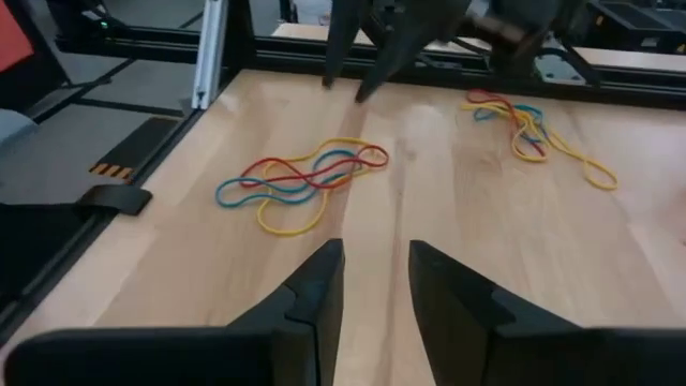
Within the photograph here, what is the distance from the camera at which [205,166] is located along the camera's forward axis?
332 millimetres

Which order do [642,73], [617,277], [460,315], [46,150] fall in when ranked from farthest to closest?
1. [46,150]
2. [642,73]
3. [617,277]
4. [460,315]

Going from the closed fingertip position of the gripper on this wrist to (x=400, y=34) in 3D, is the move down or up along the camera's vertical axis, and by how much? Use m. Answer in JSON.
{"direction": "up", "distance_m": 0.116}

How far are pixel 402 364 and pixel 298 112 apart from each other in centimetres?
29.7

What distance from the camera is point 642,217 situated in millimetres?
297

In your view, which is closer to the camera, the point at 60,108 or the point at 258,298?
the point at 258,298

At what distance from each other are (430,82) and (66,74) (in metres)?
2.712

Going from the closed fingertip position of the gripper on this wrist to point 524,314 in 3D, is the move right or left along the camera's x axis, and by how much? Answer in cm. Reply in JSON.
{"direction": "right", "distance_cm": 2.2}

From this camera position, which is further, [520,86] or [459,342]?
[520,86]

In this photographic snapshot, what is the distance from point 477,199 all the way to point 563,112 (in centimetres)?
21.7

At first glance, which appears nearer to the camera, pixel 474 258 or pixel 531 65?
pixel 474 258

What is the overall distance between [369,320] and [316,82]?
33.9 cm

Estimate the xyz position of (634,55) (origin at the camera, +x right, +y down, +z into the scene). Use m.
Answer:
(0.469, -0.226, 0.558)

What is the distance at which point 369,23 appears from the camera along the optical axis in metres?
0.426

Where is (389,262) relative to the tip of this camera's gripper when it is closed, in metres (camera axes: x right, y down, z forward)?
(0.022, 0.032, 0.149)

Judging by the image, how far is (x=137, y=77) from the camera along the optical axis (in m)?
2.318

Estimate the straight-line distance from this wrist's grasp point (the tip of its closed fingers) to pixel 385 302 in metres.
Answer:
0.137

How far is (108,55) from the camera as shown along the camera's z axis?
51.0 centimetres

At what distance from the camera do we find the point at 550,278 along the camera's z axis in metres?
0.250

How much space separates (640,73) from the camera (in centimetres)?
45.8

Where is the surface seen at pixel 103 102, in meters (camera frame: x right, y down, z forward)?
(-1.455, -0.554, 2.068)

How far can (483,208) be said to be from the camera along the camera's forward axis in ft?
0.985

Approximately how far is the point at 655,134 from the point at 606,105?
6.7 cm

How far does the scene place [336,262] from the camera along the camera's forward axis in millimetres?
88

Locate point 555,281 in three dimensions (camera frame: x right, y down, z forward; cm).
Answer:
(15.2, 6.3, 24.9)

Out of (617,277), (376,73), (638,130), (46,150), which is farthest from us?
(46,150)

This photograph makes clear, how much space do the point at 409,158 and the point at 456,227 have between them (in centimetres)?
9.5
